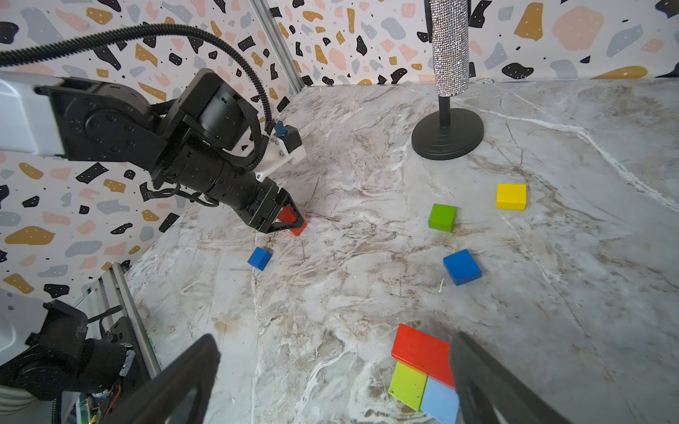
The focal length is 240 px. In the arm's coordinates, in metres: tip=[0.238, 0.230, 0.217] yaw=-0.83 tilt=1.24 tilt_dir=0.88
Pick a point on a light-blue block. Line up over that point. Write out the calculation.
Light-blue block: pixel (439, 405)
Spot straight below the gripper: (407, 402)
Error right in the image: about 0.028 m
Error up in the image: about -0.004 m
Image right, in the arm's axes = (cos(yaw), sin(yaw)) = (cos(-0.83), sin(-0.83)) = (0.675, -0.738)
Image up, in the arm's axes = (-sin(yaw), cos(yaw)) = (0.738, 0.675)
Move = error right * image right + error up * image up = 0.028 * (0.675, -0.738) + (-0.004) * (0.738, 0.675) = (0.016, -0.023) m
Goal = tip + move = (0.238, 0.230) + (0.016, -0.023) = (0.254, 0.207) m
Distance to move = sqrt(0.016^2 + (-0.023)^2) = 0.028 m
Lined up to begin with (within 0.02 m)? 0.028 >= 0.02, so no
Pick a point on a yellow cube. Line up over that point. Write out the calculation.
Yellow cube: pixel (510, 192)
Spot straight below the gripper: (407, 402)
Error right in the image: about 0.173 m
Error up in the image: about 0.193 m
Image right, in the arm's axes = (cos(yaw), sin(yaw)) = (cos(-0.83), sin(-0.83)) = (0.675, -0.738)
Image up, in the arm's axes = (-sin(yaw), cos(yaw)) = (0.738, 0.675)
Move = error right * image right + error up * image up = 0.173 * (0.675, -0.738) + 0.193 * (0.738, 0.675) = (0.259, 0.003) m
Goal = tip + move = (0.238, 0.230) + (0.259, 0.003) = (0.497, 0.233) m
Distance to move = sqrt(0.259^2 + 0.003^2) = 0.259 m
Lined up to begin with (within 0.02 m)? 0.259 >= 0.02, so no
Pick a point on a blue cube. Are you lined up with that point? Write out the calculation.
Blue cube: pixel (463, 268)
Spot straight below the gripper: (407, 402)
Error right in the image: about 0.088 m
Error up in the image: about 0.111 m
Image right, in the arm's axes = (cos(yaw), sin(yaw)) = (cos(-0.83), sin(-0.83)) = (0.675, -0.738)
Image up, in the arm's axes = (-sin(yaw), cos(yaw)) = (0.738, 0.675)
Move = error right * image right + error up * image up = 0.088 * (0.675, -0.738) + 0.111 * (0.738, 0.675) = (0.141, 0.010) m
Goal = tip + move = (0.238, 0.230) + (0.141, 0.010) = (0.379, 0.240) m
Distance to move = sqrt(0.141^2 + 0.010^2) = 0.141 m
Lined up (within 0.02 m)? 0.141 >= 0.02, so no
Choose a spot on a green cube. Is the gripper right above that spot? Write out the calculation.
Green cube: pixel (442, 217)
Spot straight below the gripper: (407, 402)
Error right in the image: about 0.086 m
Error up in the image: about 0.183 m
Image right, in the arm's axes = (cos(yaw), sin(yaw)) = (cos(-0.83), sin(-0.83)) = (0.675, -0.738)
Image up, in the arm's axes = (-sin(yaw), cos(yaw)) = (0.738, 0.675)
Move = error right * image right + error up * image up = 0.086 * (0.675, -0.738) + 0.183 * (0.738, 0.675) = (0.193, 0.060) m
Goal = tip + move = (0.238, 0.230) + (0.193, 0.060) = (0.431, 0.290) m
Distance to move = sqrt(0.193^2 + 0.060^2) = 0.202 m
Lined up (within 0.02 m)? 0.202 >= 0.02, so no
